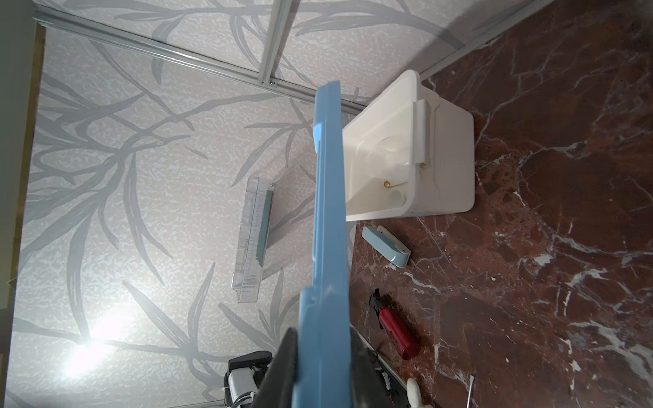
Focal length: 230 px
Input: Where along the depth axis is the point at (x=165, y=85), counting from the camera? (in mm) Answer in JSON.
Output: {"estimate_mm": 688}
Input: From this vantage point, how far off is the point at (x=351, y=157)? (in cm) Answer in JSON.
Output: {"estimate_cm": 67.9}
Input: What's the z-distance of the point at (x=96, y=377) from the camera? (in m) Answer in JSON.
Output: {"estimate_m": 0.665}
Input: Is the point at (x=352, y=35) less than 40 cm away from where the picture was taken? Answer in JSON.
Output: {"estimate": false}
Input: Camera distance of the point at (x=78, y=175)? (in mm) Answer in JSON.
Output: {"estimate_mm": 631}
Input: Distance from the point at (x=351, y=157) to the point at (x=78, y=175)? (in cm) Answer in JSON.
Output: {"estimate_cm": 76.0}
